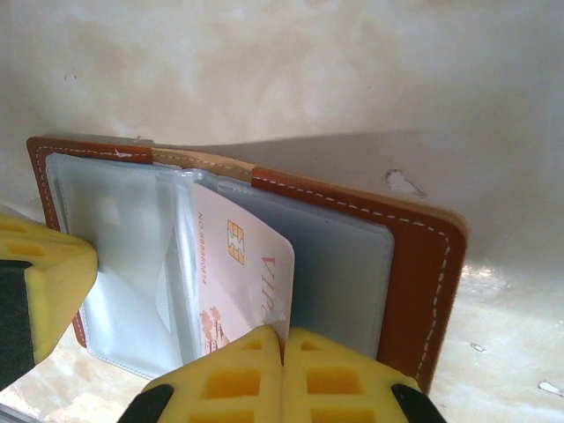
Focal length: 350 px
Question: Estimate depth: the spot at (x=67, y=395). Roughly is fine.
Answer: 0.20 m

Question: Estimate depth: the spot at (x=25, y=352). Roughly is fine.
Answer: 0.11 m

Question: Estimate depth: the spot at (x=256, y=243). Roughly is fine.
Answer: 0.10 m

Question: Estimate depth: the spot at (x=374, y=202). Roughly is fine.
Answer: 0.10 m

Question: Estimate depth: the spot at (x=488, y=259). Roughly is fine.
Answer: 0.10 m

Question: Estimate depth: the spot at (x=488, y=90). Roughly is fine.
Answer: 0.08 m

